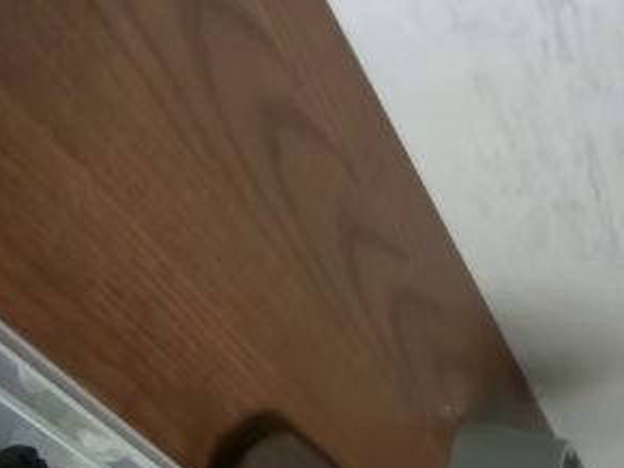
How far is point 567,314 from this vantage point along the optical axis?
26.67 inches

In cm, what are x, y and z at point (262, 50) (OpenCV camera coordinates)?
(-2.8, -10.5, 40.4)

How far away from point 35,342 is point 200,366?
98 mm

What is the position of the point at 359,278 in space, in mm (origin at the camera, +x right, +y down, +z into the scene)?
(34, 31, 496)

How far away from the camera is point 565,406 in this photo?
0.858 meters

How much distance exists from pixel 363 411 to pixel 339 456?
0.132 feet

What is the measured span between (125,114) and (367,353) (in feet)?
0.869

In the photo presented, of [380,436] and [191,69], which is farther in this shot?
[380,436]

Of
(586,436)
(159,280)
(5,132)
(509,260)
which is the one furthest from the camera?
(586,436)

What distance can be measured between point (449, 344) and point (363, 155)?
0.728ft

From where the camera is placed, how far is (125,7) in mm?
324

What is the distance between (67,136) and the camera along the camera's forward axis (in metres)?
0.300

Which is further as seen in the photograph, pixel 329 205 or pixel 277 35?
pixel 329 205

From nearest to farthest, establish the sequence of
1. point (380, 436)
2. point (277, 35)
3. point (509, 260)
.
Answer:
point (277, 35)
point (380, 436)
point (509, 260)

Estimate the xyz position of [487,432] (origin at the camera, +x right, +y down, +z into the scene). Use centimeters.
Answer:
(16.3, 18.3, 63.3)

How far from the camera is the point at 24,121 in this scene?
0.929 feet

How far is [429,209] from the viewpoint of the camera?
59.4cm

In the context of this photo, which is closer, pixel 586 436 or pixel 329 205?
pixel 329 205

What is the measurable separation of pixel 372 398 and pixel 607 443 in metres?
0.556

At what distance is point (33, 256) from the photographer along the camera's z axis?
288mm

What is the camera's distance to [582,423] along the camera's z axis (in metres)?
0.885

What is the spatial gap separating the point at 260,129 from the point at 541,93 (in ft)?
0.639

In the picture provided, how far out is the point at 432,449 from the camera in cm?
60.6
